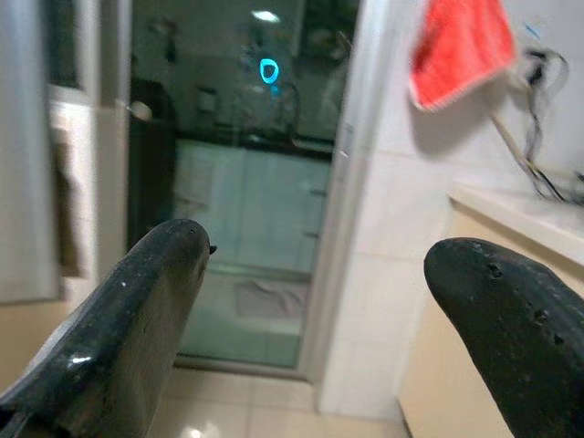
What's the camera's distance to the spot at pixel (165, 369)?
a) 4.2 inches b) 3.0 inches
b
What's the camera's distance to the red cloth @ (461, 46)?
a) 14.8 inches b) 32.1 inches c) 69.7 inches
b
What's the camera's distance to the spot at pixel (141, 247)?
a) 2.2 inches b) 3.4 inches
b
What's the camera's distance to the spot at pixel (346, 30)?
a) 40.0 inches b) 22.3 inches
a
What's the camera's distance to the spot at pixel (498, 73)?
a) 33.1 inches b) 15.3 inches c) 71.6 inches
a
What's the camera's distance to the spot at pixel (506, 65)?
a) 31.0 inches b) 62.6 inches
a
